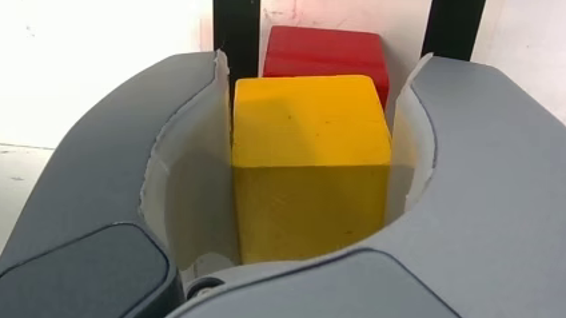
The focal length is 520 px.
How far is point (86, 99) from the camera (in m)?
0.229
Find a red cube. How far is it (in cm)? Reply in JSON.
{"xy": [326, 48], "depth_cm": 18.3}
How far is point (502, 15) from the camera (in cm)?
18.4
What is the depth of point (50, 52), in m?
0.219
